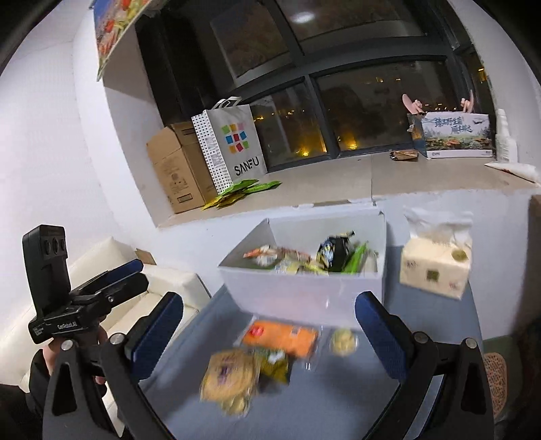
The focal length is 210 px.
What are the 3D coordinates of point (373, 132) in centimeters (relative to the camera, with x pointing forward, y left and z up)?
(75.8, -47.5, 45.5)

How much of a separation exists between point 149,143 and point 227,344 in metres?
0.907

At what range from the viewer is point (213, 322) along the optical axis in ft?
1.356

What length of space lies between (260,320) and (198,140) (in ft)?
2.589

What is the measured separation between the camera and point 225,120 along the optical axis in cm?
82.5

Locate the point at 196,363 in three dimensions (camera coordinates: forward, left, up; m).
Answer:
(0.320, 0.131, -0.241)

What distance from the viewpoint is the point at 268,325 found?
0.350 meters

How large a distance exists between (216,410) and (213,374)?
2.57 inches

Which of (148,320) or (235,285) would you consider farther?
(235,285)

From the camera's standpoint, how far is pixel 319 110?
0.801 meters

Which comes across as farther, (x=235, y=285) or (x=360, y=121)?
(x=360, y=121)

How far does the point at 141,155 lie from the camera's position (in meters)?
0.814

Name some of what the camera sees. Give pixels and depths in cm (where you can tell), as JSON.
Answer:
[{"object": "paper bag", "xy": [233, 146], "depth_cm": 88.4}, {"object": "printed box", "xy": [456, 135]}, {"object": "small cup", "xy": [343, 342], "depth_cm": 27.2}, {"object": "yellow packet", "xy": [230, 376], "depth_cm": 24.0}, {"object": "tissue pack", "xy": [436, 267], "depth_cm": 24.7}, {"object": "orange packet", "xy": [281, 338], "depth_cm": 31.3}]

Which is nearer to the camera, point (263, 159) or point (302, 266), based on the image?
point (302, 266)

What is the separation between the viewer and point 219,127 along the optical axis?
2.649ft

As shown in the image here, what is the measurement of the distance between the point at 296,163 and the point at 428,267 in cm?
86.5

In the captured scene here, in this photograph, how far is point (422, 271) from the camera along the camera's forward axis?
27.3 cm

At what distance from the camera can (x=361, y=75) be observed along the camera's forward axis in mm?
635
